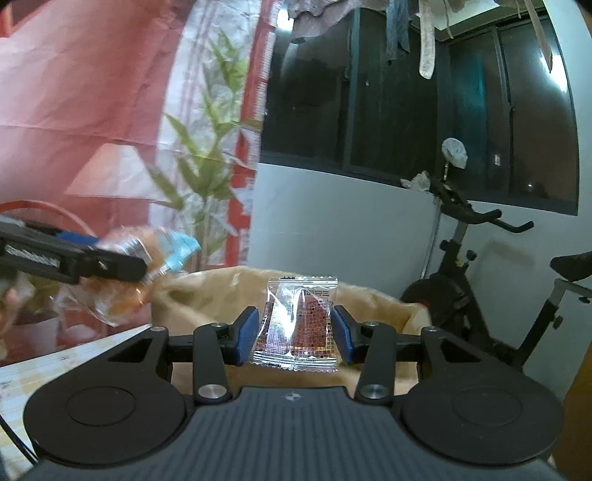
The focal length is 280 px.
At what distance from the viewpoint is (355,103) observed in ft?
4.53

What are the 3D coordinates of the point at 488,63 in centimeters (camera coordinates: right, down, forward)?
(127.2, -118.2, 115.0)

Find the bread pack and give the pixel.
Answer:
(148, 259)

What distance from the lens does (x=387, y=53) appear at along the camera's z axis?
968mm

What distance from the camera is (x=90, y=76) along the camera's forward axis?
36.4 cm

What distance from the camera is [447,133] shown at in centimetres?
152.5

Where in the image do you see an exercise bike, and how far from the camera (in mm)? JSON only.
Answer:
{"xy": [452, 262], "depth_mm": 1112}

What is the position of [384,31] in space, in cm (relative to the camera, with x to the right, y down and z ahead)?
(61.2, -143.2, 136.6)

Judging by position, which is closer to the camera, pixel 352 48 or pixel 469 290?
pixel 469 290

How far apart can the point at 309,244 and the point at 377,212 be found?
0.41 meters

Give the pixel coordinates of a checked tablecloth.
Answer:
[56,366]

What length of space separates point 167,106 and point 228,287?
0.47 m

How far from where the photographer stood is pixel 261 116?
838 mm

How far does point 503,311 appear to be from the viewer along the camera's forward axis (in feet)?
3.32

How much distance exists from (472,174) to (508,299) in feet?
2.68

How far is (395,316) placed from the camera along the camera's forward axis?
0.34 metres

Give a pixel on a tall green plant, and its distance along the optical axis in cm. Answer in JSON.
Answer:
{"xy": [207, 155], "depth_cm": 69.8}

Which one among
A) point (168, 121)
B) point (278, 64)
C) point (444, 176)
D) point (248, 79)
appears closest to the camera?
point (168, 121)

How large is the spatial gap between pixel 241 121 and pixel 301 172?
483mm

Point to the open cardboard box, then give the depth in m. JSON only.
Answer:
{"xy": [370, 300], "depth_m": 0.362}

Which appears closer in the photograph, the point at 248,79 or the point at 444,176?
the point at 248,79

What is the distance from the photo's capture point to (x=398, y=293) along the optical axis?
58.92 inches

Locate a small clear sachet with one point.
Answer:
(296,322)
